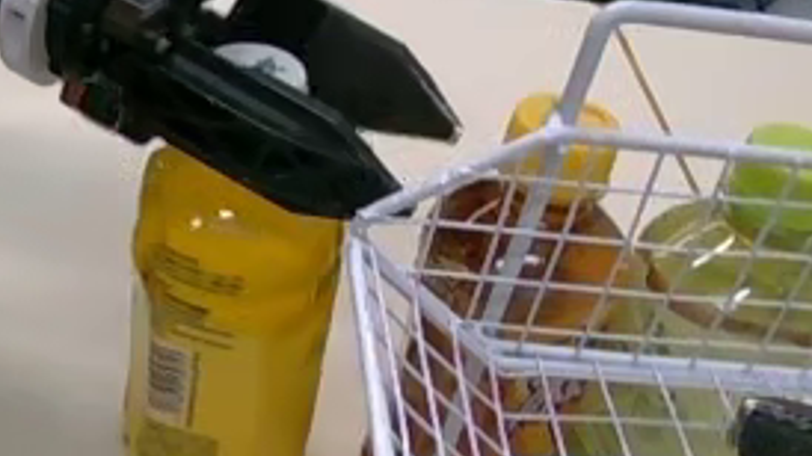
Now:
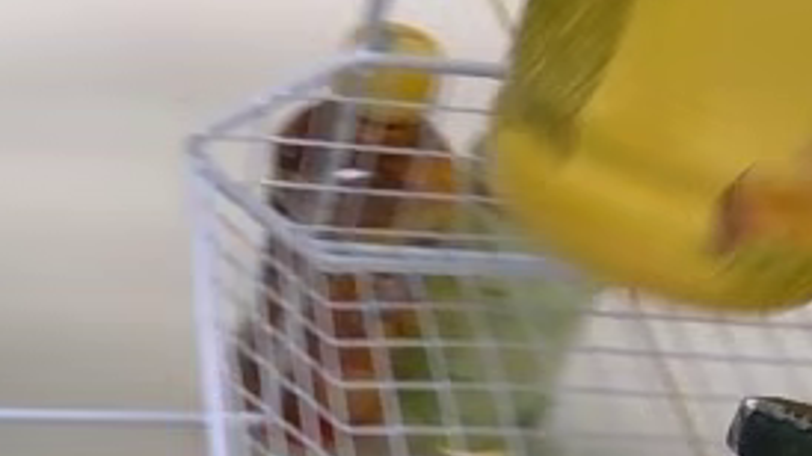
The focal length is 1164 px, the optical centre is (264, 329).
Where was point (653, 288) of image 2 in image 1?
moved
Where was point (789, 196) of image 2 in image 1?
moved
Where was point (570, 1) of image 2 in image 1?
moved
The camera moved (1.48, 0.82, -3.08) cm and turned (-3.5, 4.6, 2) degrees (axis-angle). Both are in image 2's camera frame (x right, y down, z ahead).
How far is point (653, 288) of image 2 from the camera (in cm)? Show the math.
In image 1: it moved, so can't triangulate
Estimated depth: about 19.4 cm
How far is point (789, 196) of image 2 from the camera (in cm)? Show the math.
In image 1: it moved, so can't triangulate
Estimated depth: about 18.0 cm
